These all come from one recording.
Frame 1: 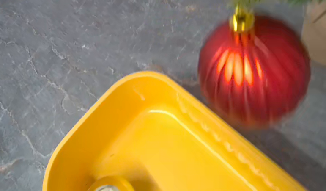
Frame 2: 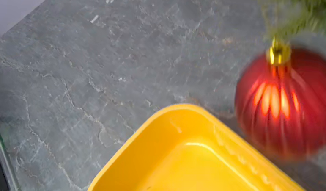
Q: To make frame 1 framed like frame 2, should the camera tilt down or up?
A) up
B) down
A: A
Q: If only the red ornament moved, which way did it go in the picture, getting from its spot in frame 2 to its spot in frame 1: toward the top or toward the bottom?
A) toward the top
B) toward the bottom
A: A
